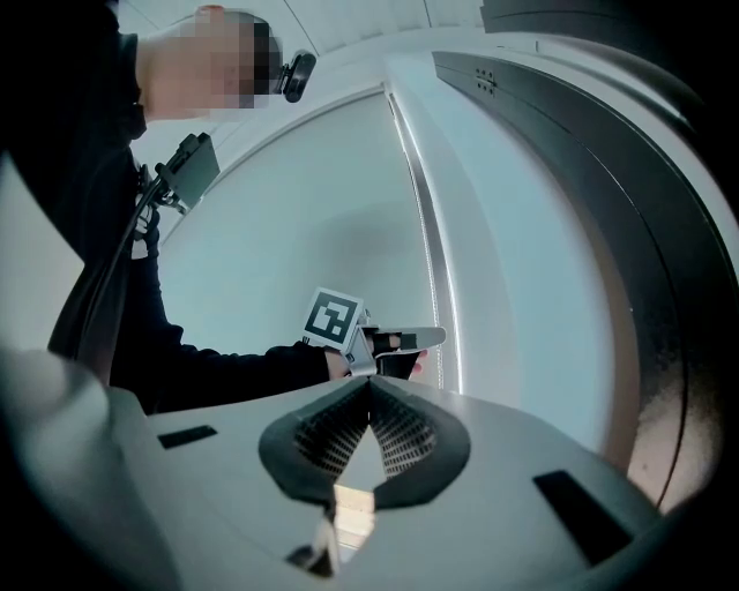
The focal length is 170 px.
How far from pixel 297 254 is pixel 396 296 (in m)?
0.327

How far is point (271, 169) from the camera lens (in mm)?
736

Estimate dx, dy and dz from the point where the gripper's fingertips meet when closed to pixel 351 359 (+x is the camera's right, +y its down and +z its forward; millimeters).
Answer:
(-12, 20, 79)

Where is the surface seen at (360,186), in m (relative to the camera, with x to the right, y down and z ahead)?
(-0.026, -0.329, 0.487)

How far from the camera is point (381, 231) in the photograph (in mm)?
425

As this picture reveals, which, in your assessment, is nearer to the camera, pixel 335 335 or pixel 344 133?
pixel 335 335

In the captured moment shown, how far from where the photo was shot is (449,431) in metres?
0.050

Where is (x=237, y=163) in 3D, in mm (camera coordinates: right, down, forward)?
(-1020, -1008, 968)

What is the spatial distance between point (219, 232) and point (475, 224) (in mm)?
1154

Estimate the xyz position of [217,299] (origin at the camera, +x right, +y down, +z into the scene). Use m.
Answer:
(-0.654, 0.026, 0.615)

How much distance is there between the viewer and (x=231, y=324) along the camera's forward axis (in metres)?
0.541

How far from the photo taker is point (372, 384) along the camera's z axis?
9.6cm

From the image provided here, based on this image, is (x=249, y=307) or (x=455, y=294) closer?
(x=455, y=294)

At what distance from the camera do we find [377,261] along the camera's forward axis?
1.344 feet

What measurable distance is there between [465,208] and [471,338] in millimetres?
297

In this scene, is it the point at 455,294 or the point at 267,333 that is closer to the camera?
the point at 455,294

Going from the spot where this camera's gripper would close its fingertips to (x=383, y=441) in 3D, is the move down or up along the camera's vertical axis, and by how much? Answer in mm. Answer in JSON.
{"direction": "down", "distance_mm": 38}

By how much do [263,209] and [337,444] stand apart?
0.838 m

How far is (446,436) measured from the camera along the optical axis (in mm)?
48

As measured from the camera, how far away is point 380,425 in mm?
91

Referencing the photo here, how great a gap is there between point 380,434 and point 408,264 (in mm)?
340

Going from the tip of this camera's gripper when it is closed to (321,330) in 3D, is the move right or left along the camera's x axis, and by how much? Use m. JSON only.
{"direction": "left", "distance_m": 0.048}

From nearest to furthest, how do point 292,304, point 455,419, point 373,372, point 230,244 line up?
point 455,419, point 373,372, point 292,304, point 230,244

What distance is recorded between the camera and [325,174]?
0.561 m

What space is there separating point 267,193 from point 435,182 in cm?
71.8

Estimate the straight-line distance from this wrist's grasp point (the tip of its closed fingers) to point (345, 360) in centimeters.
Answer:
8.4

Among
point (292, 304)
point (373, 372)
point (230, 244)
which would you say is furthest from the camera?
point (230, 244)
